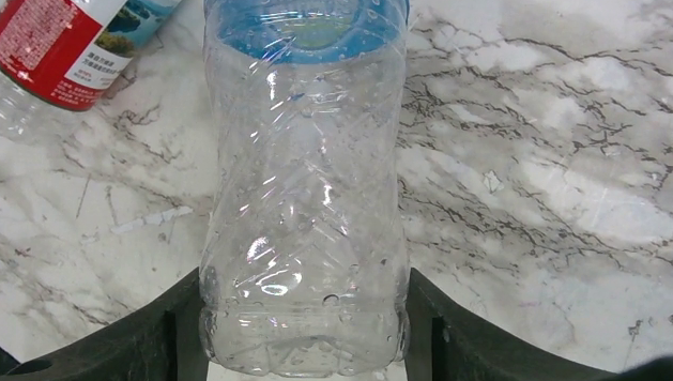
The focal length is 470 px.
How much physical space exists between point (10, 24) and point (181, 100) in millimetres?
90

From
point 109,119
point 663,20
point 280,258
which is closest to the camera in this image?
point 280,258

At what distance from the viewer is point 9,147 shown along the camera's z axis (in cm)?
31.6

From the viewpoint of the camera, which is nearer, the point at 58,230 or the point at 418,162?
the point at 418,162

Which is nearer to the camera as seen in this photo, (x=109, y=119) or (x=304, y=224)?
(x=304, y=224)

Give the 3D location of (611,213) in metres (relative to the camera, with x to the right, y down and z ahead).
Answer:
(0.134, 0.011, 0.226)

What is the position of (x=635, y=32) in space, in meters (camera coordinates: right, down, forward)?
(0.139, -0.073, 0.221)

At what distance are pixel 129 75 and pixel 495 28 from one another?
21.4 centimetres

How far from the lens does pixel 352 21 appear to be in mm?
120

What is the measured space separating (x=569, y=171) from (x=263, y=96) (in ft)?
0.580

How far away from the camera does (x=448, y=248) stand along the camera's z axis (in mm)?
246

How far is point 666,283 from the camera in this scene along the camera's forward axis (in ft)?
0.726

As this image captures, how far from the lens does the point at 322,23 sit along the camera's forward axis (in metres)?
0.117

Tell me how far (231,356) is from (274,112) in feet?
0.191

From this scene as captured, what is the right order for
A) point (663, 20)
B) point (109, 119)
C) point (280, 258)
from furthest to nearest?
point (109, 119) > point (663, 20) > point (280, 258)

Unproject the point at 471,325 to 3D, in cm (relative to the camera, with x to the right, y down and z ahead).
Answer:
(2.8, 2.8, 9.4)

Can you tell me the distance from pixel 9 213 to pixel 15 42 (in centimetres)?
14.3

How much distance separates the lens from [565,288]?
0.763ft

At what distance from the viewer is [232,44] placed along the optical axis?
117 millimetres

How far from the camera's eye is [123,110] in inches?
11.49

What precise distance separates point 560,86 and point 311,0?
161mm

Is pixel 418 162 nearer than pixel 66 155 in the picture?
Yes

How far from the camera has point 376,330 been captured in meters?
0.107
